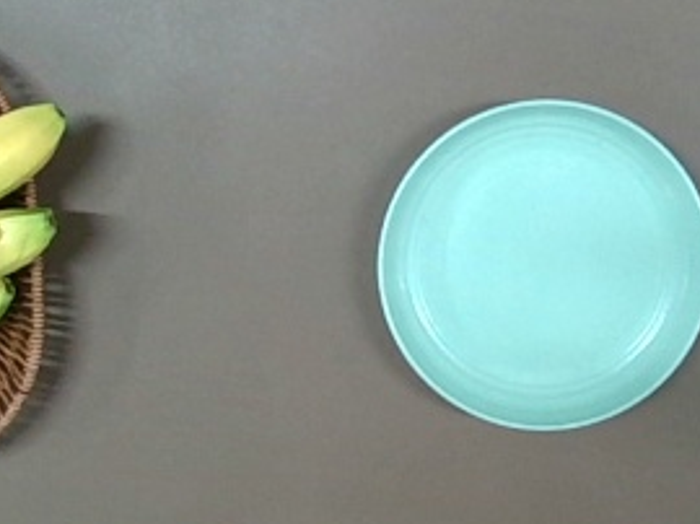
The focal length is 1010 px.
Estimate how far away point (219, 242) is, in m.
0.623
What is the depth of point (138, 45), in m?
0.607
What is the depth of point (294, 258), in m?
0.623
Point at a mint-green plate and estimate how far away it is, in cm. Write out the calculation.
Position in the image: (548, 237)
Edge pixels: (545, 102), (545, 429)
Span in the image = 429 − 102 = 327 px
Physical span ≈ 19.6 cm
Depth = focal length × physical span / span in the image = 1010 × 19.6 / 327 = 60.5 cm
